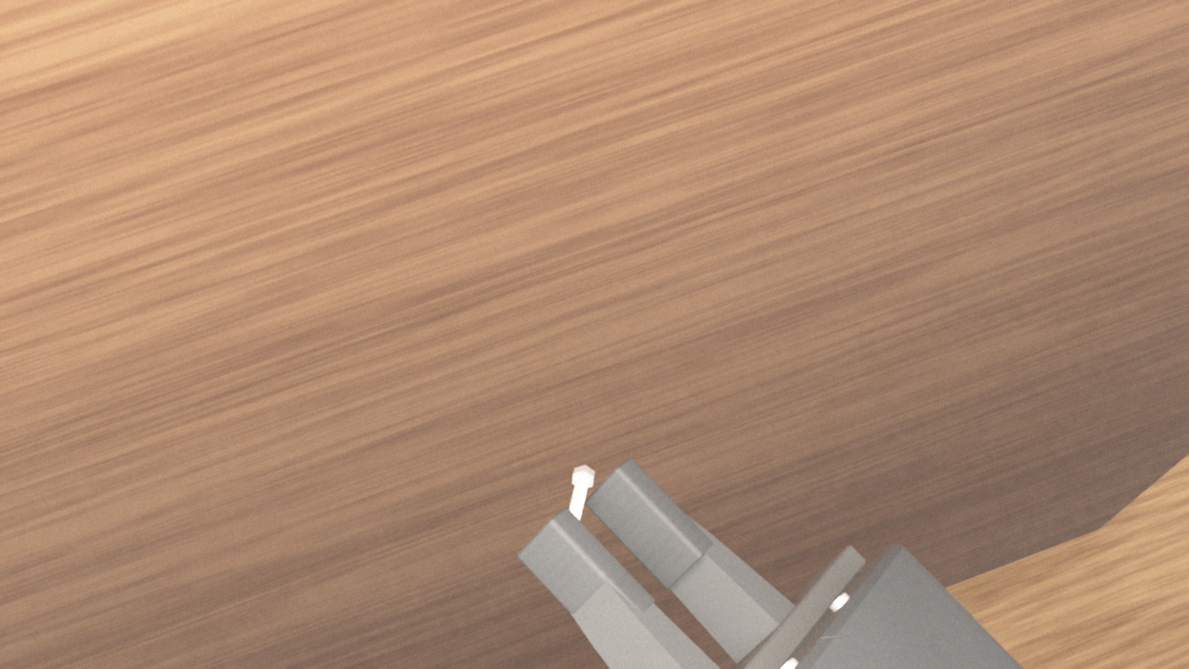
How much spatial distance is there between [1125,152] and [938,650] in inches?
10.46

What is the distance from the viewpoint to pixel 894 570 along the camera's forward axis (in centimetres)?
39.3

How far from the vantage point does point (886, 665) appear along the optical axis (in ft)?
1.193

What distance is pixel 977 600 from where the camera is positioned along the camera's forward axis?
4.908 feet

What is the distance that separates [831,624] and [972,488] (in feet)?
2.452

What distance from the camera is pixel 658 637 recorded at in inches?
14.16

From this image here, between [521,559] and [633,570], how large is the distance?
22.37 inches

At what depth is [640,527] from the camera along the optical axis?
0.395 m

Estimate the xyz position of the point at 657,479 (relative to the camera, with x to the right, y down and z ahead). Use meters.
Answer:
(0.028, 0.063, 0.766)

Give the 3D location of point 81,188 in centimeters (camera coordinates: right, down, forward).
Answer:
(-10.5, -3.0, 35.8)

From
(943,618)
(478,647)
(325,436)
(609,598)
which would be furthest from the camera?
(478,647)

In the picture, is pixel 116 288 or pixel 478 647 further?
pixel 478 647

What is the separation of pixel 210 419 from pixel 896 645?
0.222 meters

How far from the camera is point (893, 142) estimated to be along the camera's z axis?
50.1cm

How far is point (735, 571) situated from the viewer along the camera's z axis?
393 millimetres

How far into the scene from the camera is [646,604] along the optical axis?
36.5 cm

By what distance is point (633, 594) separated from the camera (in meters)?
0.365

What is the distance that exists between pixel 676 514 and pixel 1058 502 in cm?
94.4

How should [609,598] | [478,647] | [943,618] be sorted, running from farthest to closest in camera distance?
[478,647], [943,618], [609,598]

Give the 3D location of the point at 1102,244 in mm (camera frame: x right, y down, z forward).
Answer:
(198, -35, 682)

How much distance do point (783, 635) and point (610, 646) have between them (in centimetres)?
4.1

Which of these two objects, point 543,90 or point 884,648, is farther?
point 543,90
